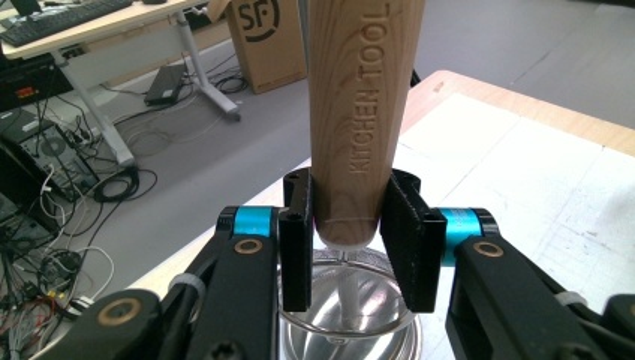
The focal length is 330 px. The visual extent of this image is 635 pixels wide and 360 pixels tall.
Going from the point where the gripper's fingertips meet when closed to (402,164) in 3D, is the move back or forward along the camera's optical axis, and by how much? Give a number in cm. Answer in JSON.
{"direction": "forward", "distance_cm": 40.2}

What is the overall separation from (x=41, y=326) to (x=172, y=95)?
128.6 centimetres

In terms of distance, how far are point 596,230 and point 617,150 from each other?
179mm

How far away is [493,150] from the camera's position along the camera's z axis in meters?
0.521

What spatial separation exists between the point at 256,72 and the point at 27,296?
1402mm

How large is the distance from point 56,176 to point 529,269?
69.99 inches

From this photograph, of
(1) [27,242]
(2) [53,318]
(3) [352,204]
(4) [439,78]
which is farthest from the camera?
(1) [27,242]

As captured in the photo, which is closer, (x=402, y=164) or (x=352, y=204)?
(x=352, y=204)

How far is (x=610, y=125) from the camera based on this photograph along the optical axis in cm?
56.4

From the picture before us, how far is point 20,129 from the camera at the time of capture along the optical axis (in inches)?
51.96

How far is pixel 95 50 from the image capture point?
4.975 feet

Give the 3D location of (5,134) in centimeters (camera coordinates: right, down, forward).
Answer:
(-125.1, -18.3, 129.3)

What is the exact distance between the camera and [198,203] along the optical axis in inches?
53.84

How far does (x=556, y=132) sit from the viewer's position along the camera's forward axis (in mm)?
538

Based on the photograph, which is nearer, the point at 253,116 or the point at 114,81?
the point at 253,116

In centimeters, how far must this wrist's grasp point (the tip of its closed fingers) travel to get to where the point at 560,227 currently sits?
43.1

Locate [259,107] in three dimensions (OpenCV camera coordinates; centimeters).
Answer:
(-32.5, -40.8, 182.3)

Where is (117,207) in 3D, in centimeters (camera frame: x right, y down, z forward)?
(-86.0, 11.9, 138.8)

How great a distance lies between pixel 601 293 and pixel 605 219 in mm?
113

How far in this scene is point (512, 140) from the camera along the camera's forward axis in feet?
1.757

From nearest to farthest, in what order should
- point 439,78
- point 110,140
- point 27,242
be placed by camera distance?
point 439,78
point 27,242
point 110,140

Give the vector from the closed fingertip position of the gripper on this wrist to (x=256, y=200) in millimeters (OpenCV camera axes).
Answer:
(-106, 24, 400)

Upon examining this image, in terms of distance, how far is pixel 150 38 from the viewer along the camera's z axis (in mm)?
1605

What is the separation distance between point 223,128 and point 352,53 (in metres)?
1.736

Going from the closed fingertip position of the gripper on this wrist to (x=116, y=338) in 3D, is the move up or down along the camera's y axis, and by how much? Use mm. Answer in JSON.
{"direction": "down", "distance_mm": 16}

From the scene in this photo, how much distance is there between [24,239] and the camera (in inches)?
50.00

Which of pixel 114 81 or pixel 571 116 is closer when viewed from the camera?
pixel 571 116
